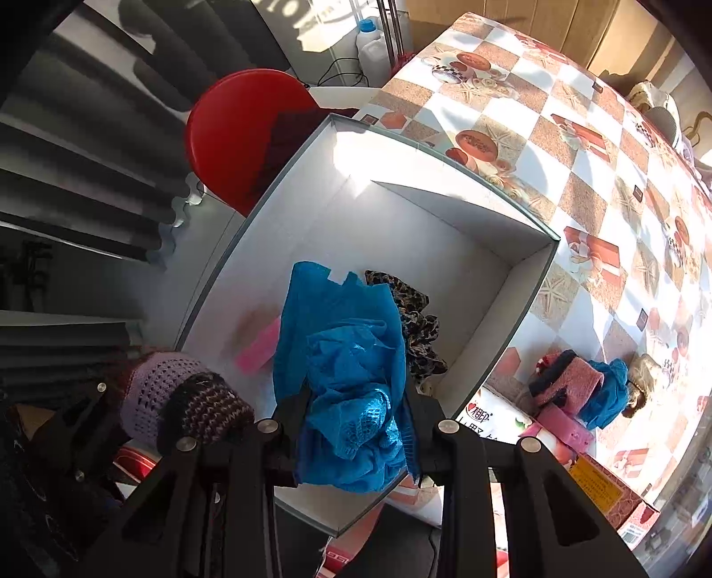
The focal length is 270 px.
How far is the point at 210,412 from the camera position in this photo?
97 millimetres

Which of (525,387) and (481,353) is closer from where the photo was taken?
(481,353)

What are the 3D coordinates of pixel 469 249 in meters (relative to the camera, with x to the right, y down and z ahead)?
(0.110, -0.054, 0.254)

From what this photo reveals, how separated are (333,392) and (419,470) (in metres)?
0.042

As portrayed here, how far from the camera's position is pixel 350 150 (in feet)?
0.767

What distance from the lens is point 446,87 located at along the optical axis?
0.267 metres

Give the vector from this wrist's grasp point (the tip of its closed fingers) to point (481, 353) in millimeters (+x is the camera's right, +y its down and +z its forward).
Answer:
(90, 1, 60)

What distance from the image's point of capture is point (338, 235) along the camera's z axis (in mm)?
280

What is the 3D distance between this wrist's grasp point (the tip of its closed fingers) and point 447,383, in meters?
0.119

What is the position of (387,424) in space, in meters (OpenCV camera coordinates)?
(0.011, 0.046, 0.097)

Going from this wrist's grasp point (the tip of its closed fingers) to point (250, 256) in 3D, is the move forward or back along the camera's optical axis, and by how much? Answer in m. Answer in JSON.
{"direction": "forward", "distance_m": 0.094}

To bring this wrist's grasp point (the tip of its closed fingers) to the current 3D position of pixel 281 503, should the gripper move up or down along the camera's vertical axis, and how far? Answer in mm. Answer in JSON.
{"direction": "down", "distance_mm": 126}

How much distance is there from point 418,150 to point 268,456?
205 mm

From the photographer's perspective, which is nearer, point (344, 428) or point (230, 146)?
point (344, 428)

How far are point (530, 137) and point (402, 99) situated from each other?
0.170 meters

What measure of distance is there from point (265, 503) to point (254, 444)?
0.068ft

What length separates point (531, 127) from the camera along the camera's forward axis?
24.4cm

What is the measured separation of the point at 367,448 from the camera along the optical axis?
98 millimetres

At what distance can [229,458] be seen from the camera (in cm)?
6.7

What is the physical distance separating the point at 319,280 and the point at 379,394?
60 millimetres

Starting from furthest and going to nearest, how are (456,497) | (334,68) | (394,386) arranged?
1. (334,68)
2. (394,386)
3. (456,497)

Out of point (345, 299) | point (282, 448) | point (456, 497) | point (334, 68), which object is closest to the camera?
point (456, 497)

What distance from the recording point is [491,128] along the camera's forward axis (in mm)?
255

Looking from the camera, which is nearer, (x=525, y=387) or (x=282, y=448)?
(x=282, y=448)

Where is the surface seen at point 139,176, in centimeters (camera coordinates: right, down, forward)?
(-79.6, -46.1, 67.7)

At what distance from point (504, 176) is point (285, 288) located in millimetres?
276

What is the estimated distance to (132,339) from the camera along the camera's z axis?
1.015 meters
